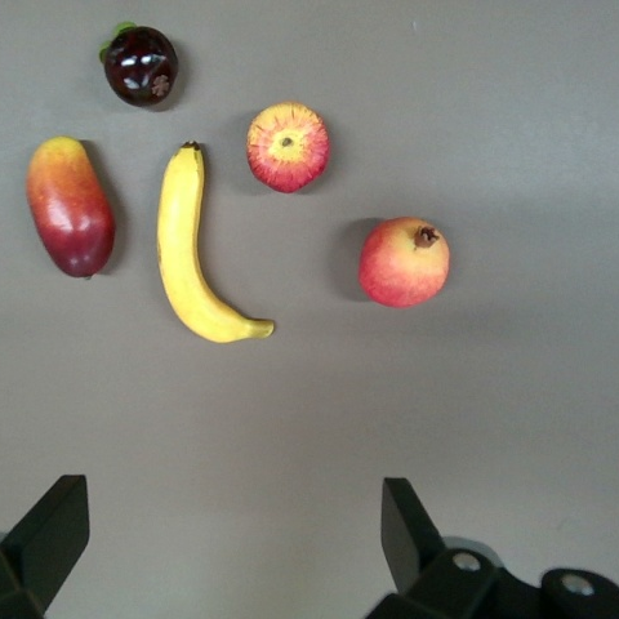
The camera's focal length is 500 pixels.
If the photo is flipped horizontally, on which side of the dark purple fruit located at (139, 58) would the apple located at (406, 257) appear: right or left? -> left
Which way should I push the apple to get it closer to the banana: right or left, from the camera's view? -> left
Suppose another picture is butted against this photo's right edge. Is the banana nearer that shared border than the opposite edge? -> no
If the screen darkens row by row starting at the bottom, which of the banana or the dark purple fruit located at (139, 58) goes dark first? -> the banana
